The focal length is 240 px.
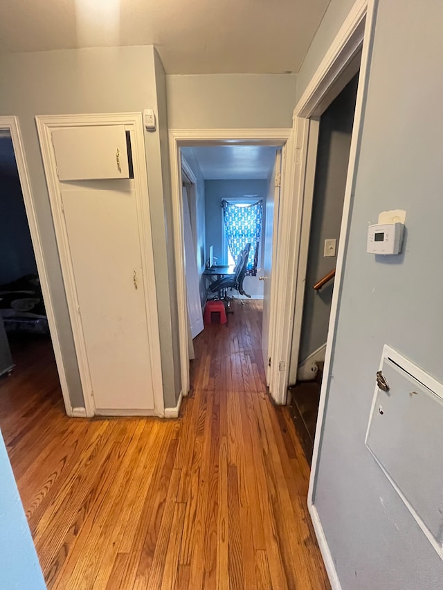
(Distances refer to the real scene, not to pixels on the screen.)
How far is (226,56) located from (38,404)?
9.41 ft

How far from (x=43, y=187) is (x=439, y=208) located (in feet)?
6.29

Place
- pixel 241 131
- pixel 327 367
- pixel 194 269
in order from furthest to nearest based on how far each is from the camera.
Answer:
pixel 194 269
pixel 241 131
pixel 327 367

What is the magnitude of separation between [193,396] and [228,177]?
166 inches

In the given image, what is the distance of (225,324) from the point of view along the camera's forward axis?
12.2 ft

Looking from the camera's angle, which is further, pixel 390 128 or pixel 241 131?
pixel 241 131

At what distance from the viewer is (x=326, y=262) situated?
5.74ft

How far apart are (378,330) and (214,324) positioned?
10.1 ft

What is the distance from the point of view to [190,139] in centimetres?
158

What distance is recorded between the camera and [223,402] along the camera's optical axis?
6.61 feet

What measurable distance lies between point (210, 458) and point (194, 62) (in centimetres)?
244

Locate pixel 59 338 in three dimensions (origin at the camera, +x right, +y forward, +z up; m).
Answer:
(-1.18, 1.72, -0.32)

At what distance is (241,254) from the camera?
4.36 meters

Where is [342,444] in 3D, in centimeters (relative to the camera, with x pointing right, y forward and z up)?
(47, 92, -58)

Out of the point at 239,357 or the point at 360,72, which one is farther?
the point at 239,357

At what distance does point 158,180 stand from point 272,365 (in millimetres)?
1631

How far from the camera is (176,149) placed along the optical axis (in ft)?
5.30

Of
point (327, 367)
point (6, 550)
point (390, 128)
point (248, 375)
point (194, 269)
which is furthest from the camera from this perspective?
point (194, 269)

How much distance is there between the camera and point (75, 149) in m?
1.41

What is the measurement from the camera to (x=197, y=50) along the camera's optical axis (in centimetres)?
132

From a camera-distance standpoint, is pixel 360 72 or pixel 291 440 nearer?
pixel 360 72

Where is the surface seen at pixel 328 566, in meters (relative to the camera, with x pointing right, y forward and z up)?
(0.45, 0.99, -1.13)

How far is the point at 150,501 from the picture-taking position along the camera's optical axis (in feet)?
4.20
